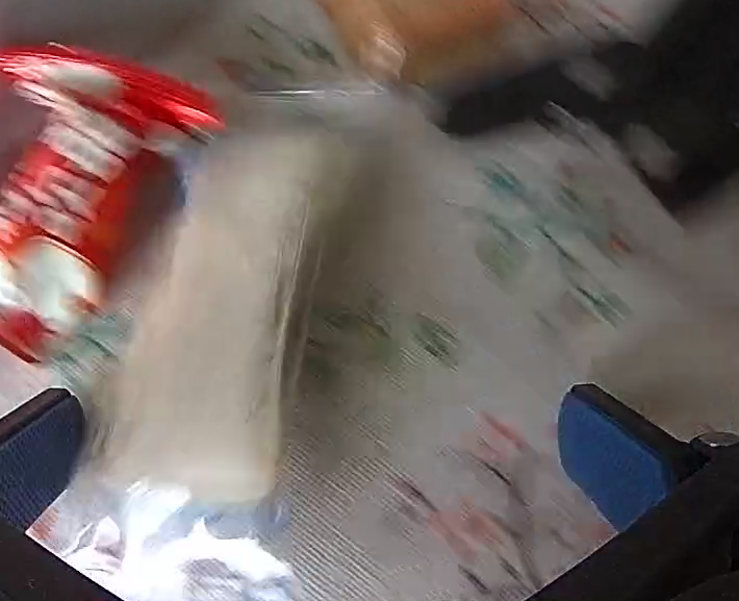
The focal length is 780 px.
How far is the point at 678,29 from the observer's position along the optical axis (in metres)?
0.134

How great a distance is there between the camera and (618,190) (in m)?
0.184

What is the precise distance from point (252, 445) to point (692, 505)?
0.080 m

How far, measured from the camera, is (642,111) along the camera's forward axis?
5.66 inches

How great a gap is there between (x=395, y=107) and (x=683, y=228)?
7.9cm

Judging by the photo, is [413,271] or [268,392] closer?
[268,392]

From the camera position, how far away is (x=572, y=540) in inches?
5.81

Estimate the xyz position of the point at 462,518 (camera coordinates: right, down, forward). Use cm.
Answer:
(1.8, 4.3, 14.9)

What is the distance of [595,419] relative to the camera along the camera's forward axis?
0.411ft

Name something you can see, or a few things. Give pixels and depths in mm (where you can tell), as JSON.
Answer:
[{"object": "cream packet", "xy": [220, 323]}, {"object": "red bag", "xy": [54, 199], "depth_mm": 146}]

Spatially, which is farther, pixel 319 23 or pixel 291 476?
pixel 319 23

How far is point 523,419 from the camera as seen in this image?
0.523ft

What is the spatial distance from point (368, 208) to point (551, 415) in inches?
2.46

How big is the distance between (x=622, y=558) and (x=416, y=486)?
79 millimetres

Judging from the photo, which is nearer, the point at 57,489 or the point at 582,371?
the point at 57,489

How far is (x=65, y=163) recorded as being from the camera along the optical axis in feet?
0.478

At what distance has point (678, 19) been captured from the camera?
0.134 meters

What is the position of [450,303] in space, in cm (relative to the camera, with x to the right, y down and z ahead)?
(1.8, 0.1, 17.0)
